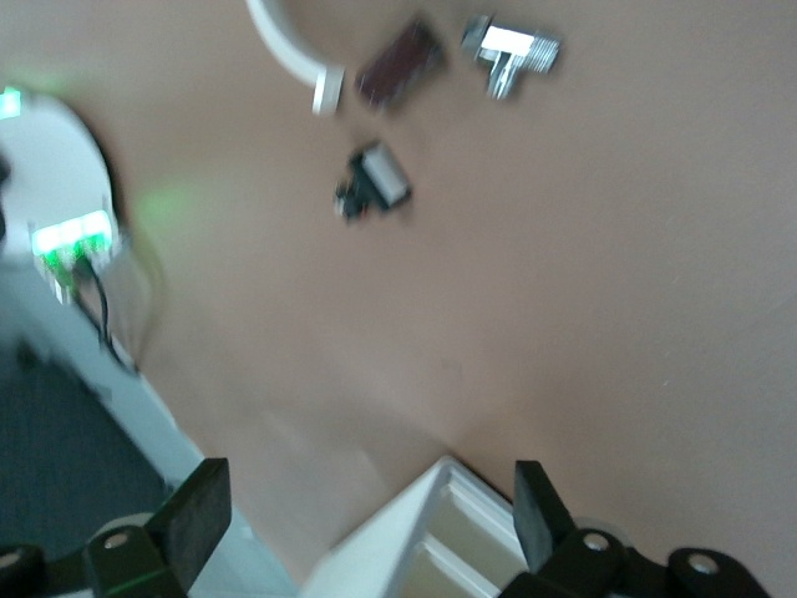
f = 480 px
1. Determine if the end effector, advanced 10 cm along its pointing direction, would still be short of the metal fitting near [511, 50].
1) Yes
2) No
1
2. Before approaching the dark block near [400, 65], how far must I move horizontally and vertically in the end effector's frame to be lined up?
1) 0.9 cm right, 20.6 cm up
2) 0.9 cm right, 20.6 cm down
1
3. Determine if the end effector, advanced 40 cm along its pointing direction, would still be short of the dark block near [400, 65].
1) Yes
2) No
2
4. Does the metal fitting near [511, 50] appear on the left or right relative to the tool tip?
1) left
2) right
2
